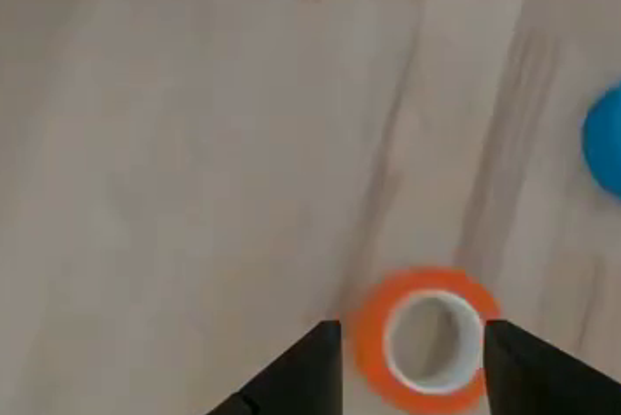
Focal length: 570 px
1. What is the forward (approach-axis) distance from the jaw tips to the orange tape roll near column 425, row 340 in inches? Digits only.
5.2
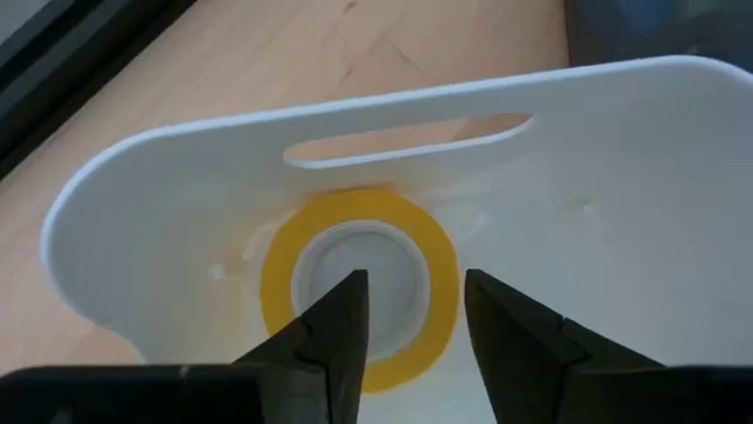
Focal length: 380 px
2. What is the forward (approach-axis) distance from the jaw tips to the yellow tape roll near column 358, row 209 in inches? Digits only.
0.6
